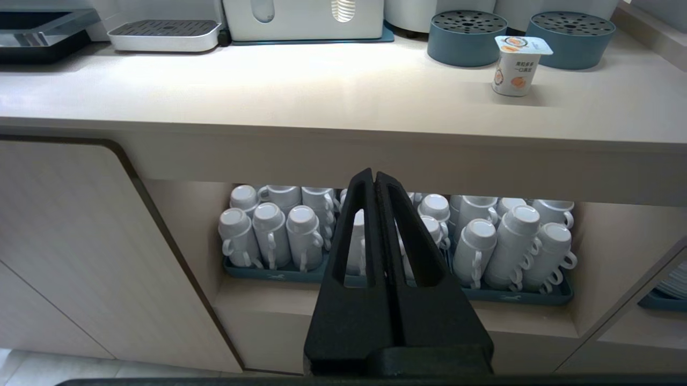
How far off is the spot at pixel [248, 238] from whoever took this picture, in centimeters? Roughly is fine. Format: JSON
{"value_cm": 77}
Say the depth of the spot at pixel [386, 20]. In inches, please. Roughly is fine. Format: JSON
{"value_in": 26}
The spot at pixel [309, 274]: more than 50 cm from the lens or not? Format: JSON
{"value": true}
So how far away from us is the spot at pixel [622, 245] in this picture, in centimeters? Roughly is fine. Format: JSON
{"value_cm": 61}
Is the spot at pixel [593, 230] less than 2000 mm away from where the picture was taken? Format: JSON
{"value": true}
